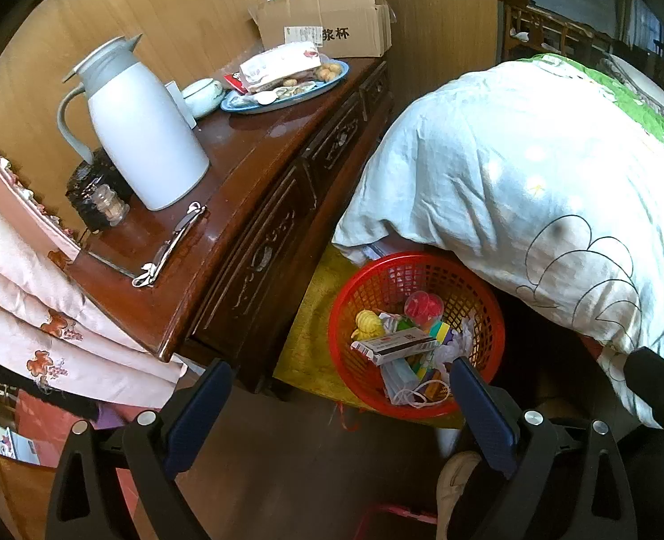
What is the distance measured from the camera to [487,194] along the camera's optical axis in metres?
0.20

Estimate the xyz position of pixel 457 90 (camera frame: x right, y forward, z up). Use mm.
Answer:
(138, 238, 204)

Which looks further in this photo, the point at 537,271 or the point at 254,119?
the point at 254,119

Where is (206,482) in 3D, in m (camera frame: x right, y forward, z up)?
(-0.368, 0.550, -0.597)

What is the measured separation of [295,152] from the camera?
42.3cm

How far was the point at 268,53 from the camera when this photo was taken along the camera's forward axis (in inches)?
18.28

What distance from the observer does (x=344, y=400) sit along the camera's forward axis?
438 mm

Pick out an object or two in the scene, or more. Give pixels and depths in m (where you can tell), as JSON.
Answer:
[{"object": "carved dark-wood desk", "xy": [260, 167], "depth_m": 0.382}, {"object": "blanket", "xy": [519, 180], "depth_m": 0.176}, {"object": "wood-panelled wall", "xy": [171, 19]}]

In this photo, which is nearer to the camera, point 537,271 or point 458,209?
point 537,271

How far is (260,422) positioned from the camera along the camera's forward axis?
24.79 inches

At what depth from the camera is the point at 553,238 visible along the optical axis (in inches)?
6.52

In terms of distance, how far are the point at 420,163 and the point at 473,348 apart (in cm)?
24.2

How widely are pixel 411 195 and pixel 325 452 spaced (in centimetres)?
60.3

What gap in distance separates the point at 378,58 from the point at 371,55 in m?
0.02

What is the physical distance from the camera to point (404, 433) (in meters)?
0.55

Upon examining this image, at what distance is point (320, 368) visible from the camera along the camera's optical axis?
18.50 inches

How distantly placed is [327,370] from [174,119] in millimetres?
491

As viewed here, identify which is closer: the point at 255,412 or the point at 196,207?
the point at 196,207
